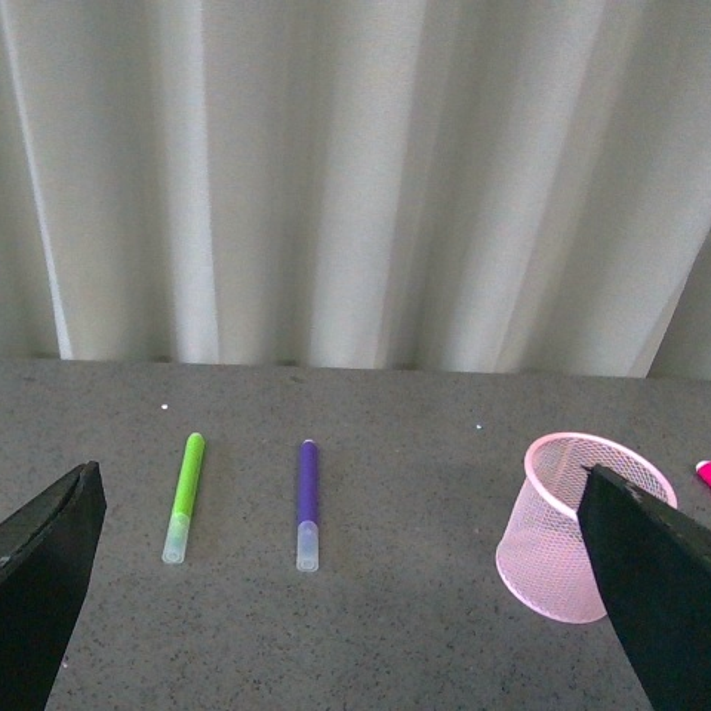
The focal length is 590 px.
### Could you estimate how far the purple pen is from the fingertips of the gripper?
37.7 cm

